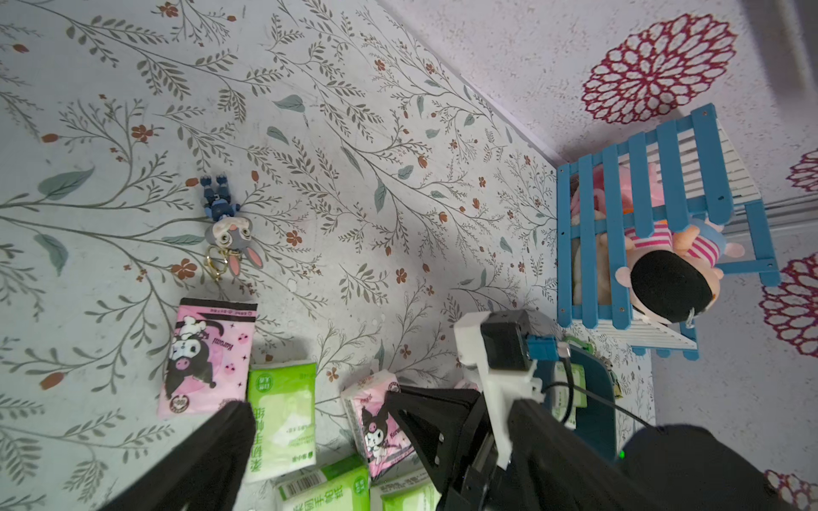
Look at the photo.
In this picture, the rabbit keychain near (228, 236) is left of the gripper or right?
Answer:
The rabbit keychain near (228, 236) is positioned to the gripper's left.
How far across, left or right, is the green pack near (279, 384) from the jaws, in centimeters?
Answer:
The horizontal offset in the image from the tool tip to the green pack near (279, 384) is 8.6 centimeters to the left.
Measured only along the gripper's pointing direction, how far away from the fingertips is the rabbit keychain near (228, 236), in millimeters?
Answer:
The along-axis distance from the fingertips to the rabbit keychain near (228, 236) works out to 142 millimeters.
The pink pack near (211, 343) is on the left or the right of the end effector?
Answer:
For alignment with the pink pack near (211, 343), the direction of travel is left.
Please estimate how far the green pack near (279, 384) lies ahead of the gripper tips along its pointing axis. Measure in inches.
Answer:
Along the tool axis, the green pack near (279, 384) sits beyond the tool tip by 3.7 inches.
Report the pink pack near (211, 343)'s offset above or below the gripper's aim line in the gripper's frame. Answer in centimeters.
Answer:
The up/down offset of the pink pack near (211, 343) from the tool axis, in gripper coordinates, is 5.9 centimeters down.
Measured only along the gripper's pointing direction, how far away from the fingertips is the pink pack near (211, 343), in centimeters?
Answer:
The approach depth from the fingertips to the pink pack near (211, 343) is about 9.4 centimeters.
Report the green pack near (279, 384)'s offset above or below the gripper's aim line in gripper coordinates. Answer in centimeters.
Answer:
The gripper's vertical error to the green pack near (279, 384), expressed in its own frame, is 10.0 centimeters down.
